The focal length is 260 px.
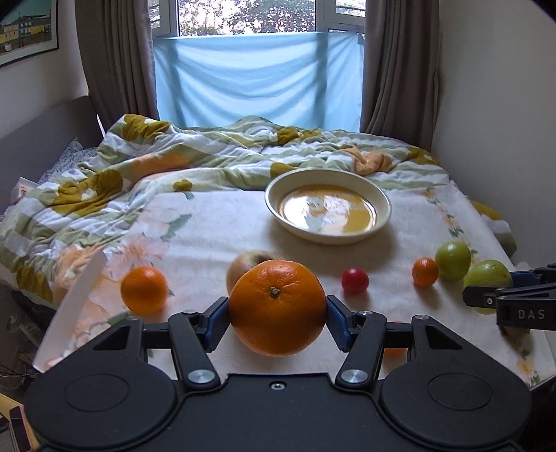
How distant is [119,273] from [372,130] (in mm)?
1476

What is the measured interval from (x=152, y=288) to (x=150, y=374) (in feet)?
0.72

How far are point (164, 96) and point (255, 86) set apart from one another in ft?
1.93

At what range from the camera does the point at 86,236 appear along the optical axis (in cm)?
66.5

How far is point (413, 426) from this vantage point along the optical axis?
39mm

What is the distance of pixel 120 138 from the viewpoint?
955mm

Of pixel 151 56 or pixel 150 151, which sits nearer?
pixel 150 151

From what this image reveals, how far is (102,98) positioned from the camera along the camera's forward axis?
1.15 m

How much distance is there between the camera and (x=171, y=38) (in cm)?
110.0

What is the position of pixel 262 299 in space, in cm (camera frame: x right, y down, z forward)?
(-0.7, 2.7, 12.4)

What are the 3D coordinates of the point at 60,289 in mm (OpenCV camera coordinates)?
(-611, 129, 529)

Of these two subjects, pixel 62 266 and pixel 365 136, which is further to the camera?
pixel 365 136

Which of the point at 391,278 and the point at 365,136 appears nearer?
the point at 391,278

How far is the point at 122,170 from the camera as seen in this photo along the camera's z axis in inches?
33.31

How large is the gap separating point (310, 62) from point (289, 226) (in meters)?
1.39

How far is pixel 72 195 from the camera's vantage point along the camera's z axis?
0.74 m

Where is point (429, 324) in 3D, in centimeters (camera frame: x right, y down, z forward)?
(5.9, 3.1, 8.4)

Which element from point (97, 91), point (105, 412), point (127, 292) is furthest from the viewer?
point (97, 91)

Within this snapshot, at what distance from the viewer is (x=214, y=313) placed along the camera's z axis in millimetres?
116

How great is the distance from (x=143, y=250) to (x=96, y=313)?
121 millimetres

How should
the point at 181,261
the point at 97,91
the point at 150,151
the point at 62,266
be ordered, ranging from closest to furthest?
the point at 181,261
the point at 62,266
the point at 150,151
the point at 97,91

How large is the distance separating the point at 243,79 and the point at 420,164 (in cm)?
110.1

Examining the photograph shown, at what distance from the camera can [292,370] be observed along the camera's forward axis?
223 mm
